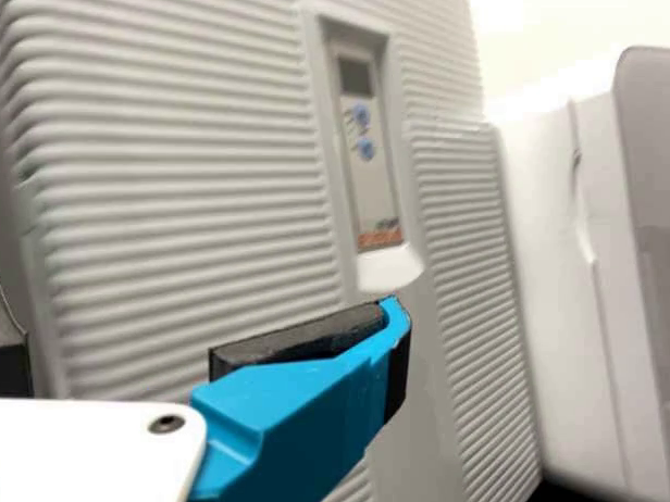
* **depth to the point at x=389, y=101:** 22.3 cm
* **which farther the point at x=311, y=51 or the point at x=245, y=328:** the point at x=311, y=51
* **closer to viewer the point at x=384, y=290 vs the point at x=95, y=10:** the point at x=95, y=10
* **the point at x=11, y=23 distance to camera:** 13.0 cm
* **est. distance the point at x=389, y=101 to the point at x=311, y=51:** 4.7 cm
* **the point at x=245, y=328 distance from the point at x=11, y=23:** 11.0 cm
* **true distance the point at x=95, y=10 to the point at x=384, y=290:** 14.5 cm
